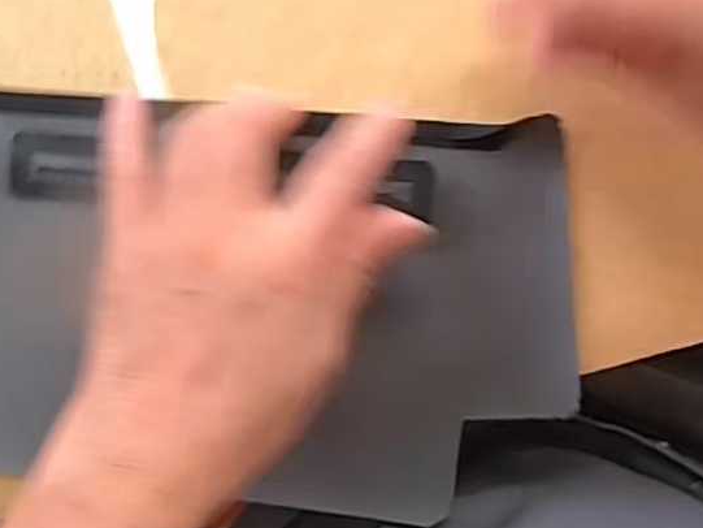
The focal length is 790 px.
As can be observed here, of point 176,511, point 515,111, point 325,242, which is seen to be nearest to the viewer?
point 176,511

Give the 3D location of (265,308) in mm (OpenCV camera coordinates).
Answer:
(-28, 14, 250)

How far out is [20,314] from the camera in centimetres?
32.9

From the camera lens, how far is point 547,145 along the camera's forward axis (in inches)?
12.41

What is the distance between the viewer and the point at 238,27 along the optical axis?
0.32 metres

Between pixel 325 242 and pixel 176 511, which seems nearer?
pixel 176 511

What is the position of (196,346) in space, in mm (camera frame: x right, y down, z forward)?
(-48, 26, 240)

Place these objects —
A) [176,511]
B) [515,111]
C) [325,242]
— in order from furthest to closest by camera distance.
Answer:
[515,111], [325,242], [176,511]

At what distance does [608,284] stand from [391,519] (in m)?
0.13

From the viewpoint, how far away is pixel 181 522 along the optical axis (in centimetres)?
23.7

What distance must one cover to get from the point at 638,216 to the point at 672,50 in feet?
0.32

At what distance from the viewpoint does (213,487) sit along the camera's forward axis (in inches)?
9.52

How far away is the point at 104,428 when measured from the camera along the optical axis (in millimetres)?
239

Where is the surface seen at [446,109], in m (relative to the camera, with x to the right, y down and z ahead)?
(0.037, -0.062, 0.320)

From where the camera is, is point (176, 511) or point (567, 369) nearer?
point (176, 511)

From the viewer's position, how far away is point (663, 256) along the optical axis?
32.7cm

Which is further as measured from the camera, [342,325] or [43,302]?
[43,302]

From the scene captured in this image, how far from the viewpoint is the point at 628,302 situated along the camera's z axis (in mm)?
328

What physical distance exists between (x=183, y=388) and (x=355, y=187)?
0.09 metres

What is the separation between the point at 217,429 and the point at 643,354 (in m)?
0.18

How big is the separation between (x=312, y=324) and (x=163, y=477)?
0.07 meters

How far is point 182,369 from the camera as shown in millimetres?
239

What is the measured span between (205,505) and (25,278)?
146 millimetres
